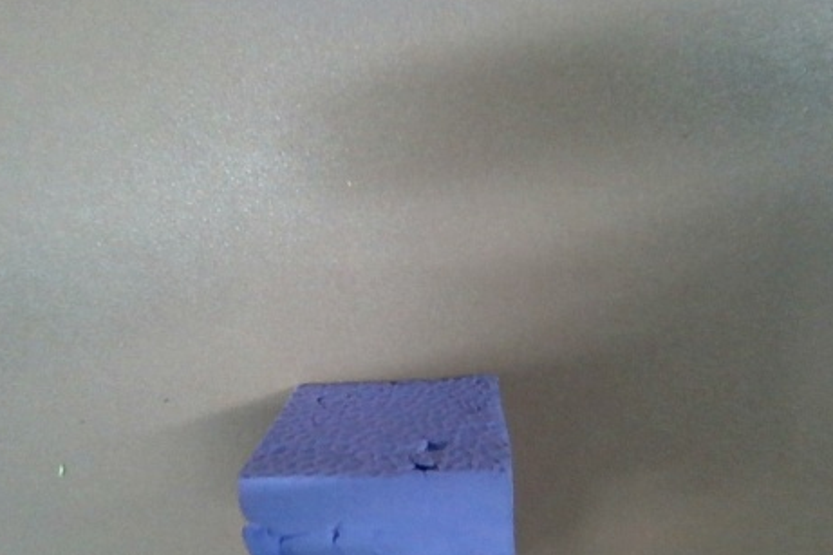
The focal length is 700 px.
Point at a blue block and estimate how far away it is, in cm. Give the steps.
Position in the image: (378, 483)
Opposite edges: (248, 549), (511, 539)
Size in pixels = sqrt((511 - 248)^2 + (549 - 539)^2) = 263 px
True size: about 5.8 cm
Distance from the camera = focal length * true size / size in pixels = 700 * 5.8 / 263 = 15.4 cm
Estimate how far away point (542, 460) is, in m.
0.21
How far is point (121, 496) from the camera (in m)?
0.22
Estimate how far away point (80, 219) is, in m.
0.20
